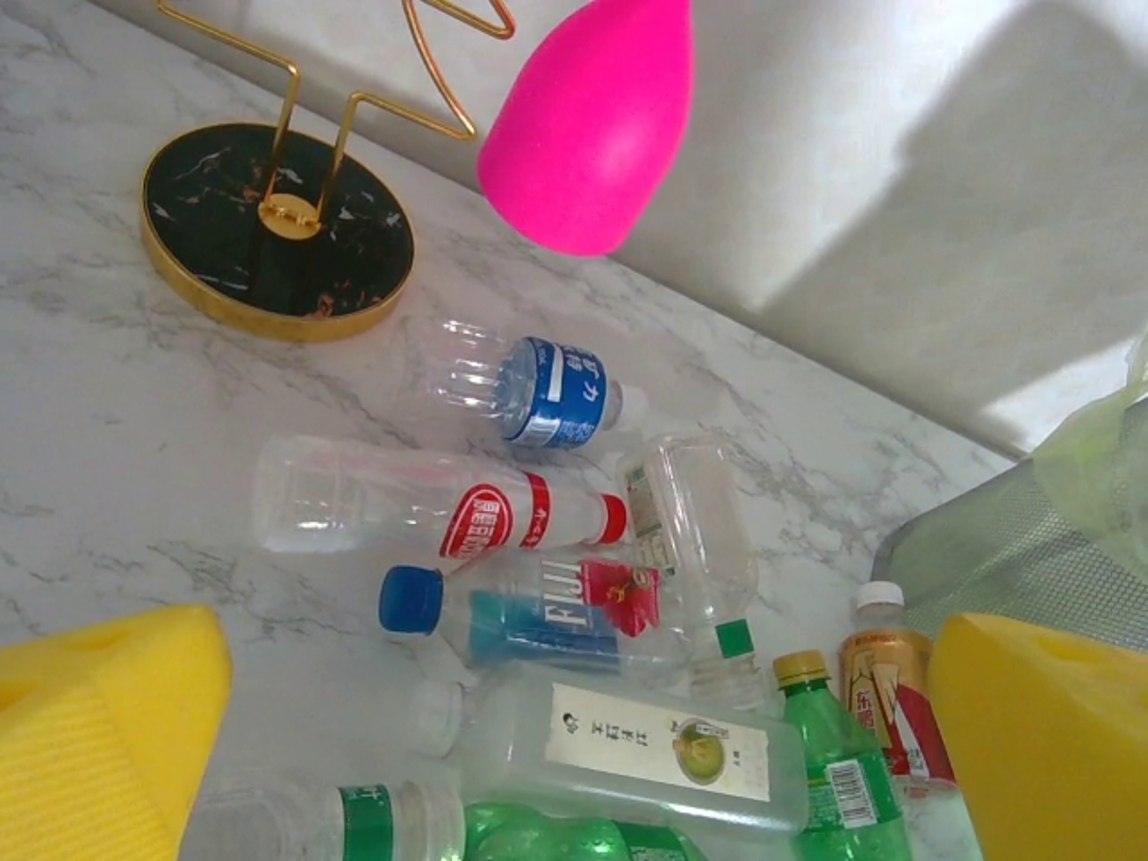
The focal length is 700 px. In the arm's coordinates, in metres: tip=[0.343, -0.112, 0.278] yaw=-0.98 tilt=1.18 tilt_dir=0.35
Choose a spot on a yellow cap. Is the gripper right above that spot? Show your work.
Yellow cap: at (795, 668)
Going straight down, the gripper lands at: (268, 804)
Offset right in the image ≈ 0.275 m
Offset up in the image ≈ 0.089 m
Image right, in the arm's axes = (cos(yaw), sin(yaw)) = (cos(-0.98), sin(-0.98)) = (0.557, -0.830)
Image up, in the arm's axes = (-sin(yaw), cos(yaw)) = (0.830, 0.557)
Move = offset right · image right + offset up · image up = 0.275 · (0.557, -0.830) + 0.089 · (0.830, 0.557) = (0.227, -0.179) m
New position = tip + move = (0.343, -0.112) + (0.227, -0.179) = (0.570, -0.291) m
Length of the move = √(0.227² + (-0.179)²) = 0.289 m
Lined up (within 0.02 m)? 0.289 ≥ 0.02, so no
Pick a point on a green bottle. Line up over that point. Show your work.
Green bottle: at (504, 833)
Going straight down, the gripper lands at: (268, 804)
Offset right in the image ≈ 0.092 m
Offset up in the image ≈ -0.006 m
Image right, in the arm's axes = (cos(yaw), sin(yaw)) = (cos(-0.98), sin(-0.98)) = (0.557, -0.830)
Image up, in the arm's axes = (-sin(yaw), cos(yaw)) = (0.830, 0.557)
Move = offset right · image right + offset up · image up = 0.092 · (0.557, -0.830) + (-0.006) · (0.830, 0.557) = (0.046, -0.080) m
New position = tip + move = (0.343, -0.112) + (0.046, -0.080) = (0.389, -0.192) m
Length of the move = √(0.046² + (-0.080)²) = 0.092 m
Lined up before the move (within 0.02 m)? 0.092 ≥ 0.02, so no
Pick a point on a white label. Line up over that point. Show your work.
White label: at (607, 734)
Going straight down, the gripper lands at: (268, 804)
Offset right in the image ≈ 0.132 m
Offset up in the image ≈ 0.034 m
Image right, in the arm's axes = (cos(yaw), sin(yaw)) = (cos(-0.98), sin(-0.98)) = (0.557, -0.830)
Image up, in the arm's axes = (-sin(yaw), cos(yaw)) = (0.830, 0.557)
Move = offset right · image right + offset up · image up = 0.132 · (0.557, -0.830) + 0.034 · (0.830, 0.557) = (0.102, -0.091) m
New position = tip + move = (0.343, -0.112) + (0.102, -0.091) = (0.445, -0.203) m
Length of the move = √(0.102² + (-0.091)²) = 0.137 m
Lined up before the move (within 0.02 m)? 0.137 ≥ 0.02, so no
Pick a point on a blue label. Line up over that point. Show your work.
Blue label: at (567, 404)
Going straight down, the gripper lands at: (268, 804)
Offset right in the image ≈ 0.107 m
Offset up in the image ≈ 0.209 m
Image right, in the arm's axes = (cos(yaw), sin(yaw)) = (cos(-0.98), sin(-0.98)) = (0.557, -0.830)
Image up, in the arm's axes = (-sin(yaw), cos(yaw)) = (0.830, 0.557)
Move = offset right · image right + offset up · image up = 0.107 · (0.557, -0.830) + 0.209 · (0.830, 0.557) = (0.233, 0.028) m
New position = tip + move = (0.343, -0.112) + (0.233, 0.028) = (0.576, -0.084) m
Length of the move = √(0.233² + 0.028²) = 0.235 m
Lined up before the move (within 0.02 m)? 0.235 ≥ 0.02, so no
